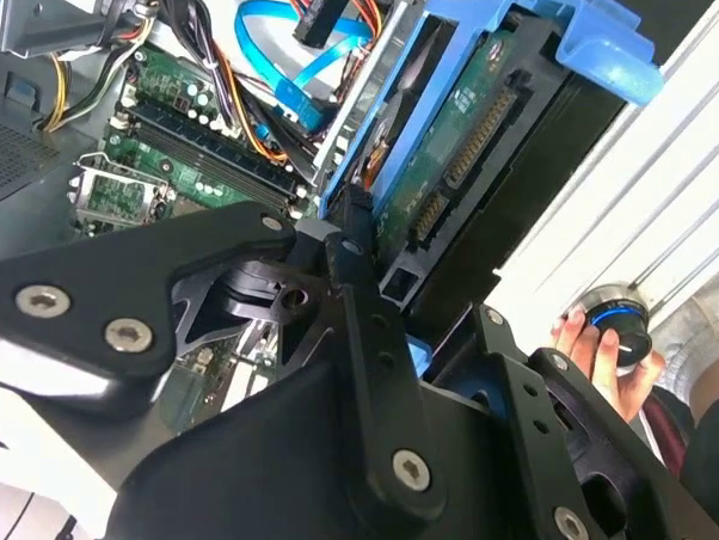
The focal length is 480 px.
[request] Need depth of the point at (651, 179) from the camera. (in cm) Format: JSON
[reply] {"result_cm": 40.0}
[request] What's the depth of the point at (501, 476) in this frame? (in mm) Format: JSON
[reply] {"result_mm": 77}
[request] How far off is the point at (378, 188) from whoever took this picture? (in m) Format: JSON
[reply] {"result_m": 0.157}
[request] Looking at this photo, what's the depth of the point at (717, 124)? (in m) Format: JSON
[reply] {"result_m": 0.374}
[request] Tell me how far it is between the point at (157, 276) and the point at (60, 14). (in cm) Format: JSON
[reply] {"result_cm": 24.5}
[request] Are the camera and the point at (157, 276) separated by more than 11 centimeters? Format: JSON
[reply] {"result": false}
